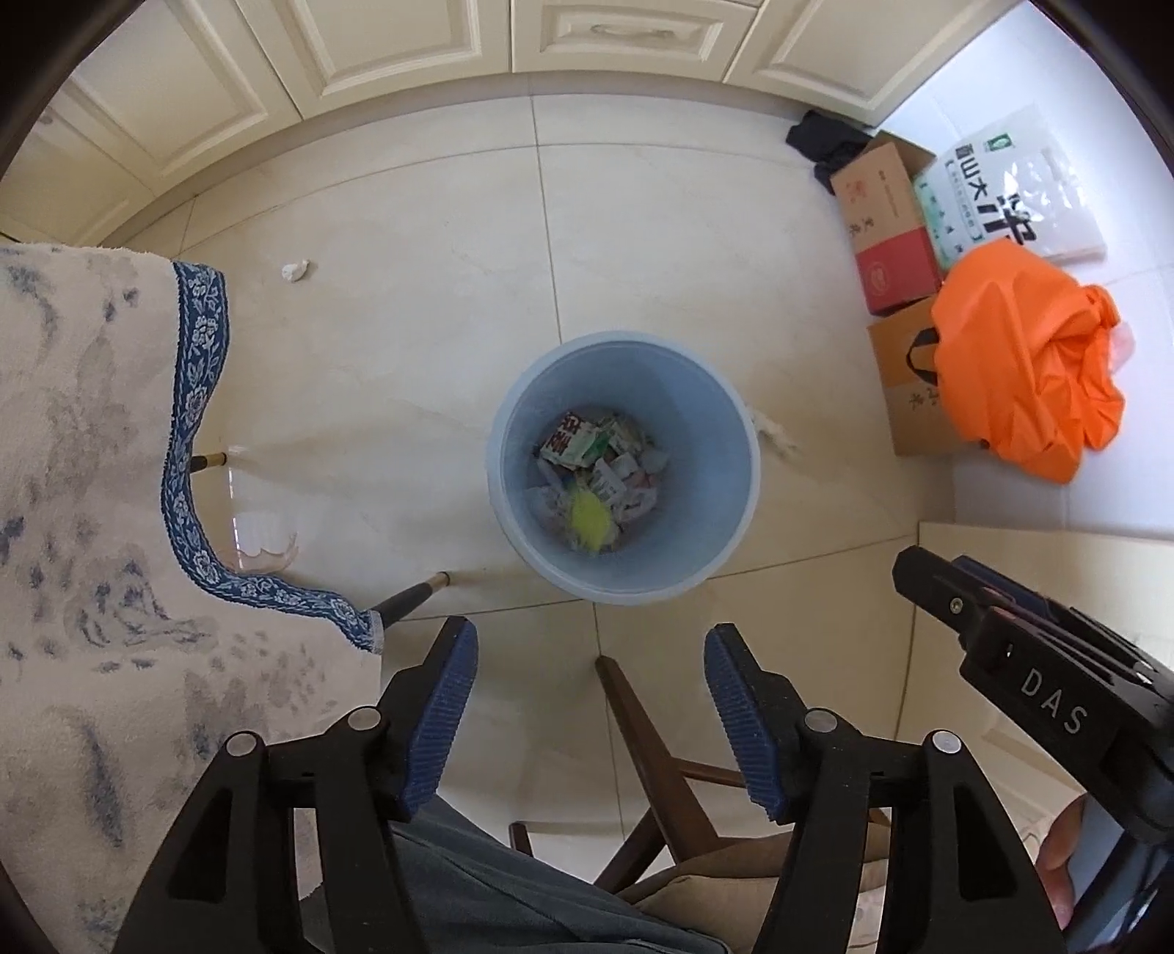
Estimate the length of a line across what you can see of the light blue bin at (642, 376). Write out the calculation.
True size ≈ 23.9 cm
Opposite edges: (511, 389), (734, 547)
Size in the image = √((734 − 511)² + (547 − 389)²) = 273 px
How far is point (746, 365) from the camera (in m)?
0.66
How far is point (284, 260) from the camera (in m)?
0.57
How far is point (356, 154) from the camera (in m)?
0.56
